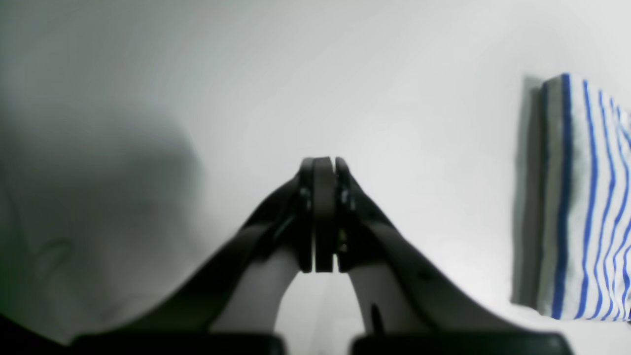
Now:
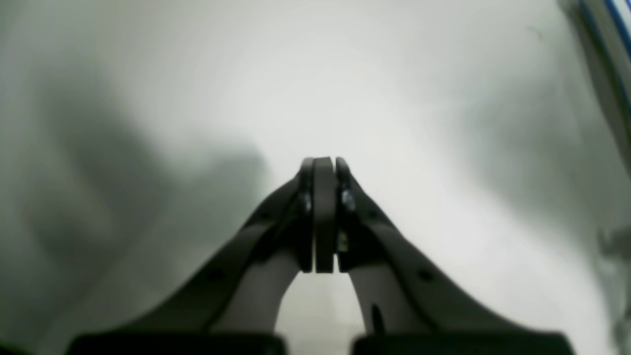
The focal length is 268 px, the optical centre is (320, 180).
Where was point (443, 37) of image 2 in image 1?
[497, 121]
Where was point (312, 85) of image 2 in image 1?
[402, 126]
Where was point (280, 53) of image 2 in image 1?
[381, 97]
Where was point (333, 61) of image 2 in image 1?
[420, 114]
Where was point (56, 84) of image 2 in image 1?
[162, 58]
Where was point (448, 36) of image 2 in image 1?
[500, 121]
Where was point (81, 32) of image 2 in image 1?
[203, 26]
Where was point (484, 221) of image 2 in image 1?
[513, 253]
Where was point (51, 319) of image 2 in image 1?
[72, 282]
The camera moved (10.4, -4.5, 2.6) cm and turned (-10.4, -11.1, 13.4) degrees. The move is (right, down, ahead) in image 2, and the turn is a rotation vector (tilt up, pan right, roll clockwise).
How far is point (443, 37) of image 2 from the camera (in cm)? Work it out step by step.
In image 1: (497, 121)
Lens distortion: small
Without the rotation = (497, 121) rotated by (10.4, 11.1, -13.4) degrees = (572, -6)
Parallax in x = 572 − 443 = 129 px
Pixels from centre = 572 − 320 = 252 px
Depth = (focal length × move right − pixels from centre × move ahead) ÷ parallax = (268 × 10.4 − 252 × 2.6) ÷ 129 = (2787.2 − 655.2) ÷ 129 = 2132 ÷ 129 = 16.5 cm
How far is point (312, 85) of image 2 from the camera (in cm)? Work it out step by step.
In image 1: (402, 126)
Lens distortion: small
Without the rotation = (402, 126) rotated by (10.4, 11.1, -13.4) degrees = (447, 39)
Parallax in x = 447 − 312 = 135 px
Pixels from centre = 447 − 320 = 127 px
Depth = (focal length × move right − pixels from centre × move ahead) ÷ parallax = (268 × 10.4 − 127 × 2.6) ÷ 135 = (2787.2 − 330.2) ÷ 135 = 2457 ÷ 135 = 18.2 cm
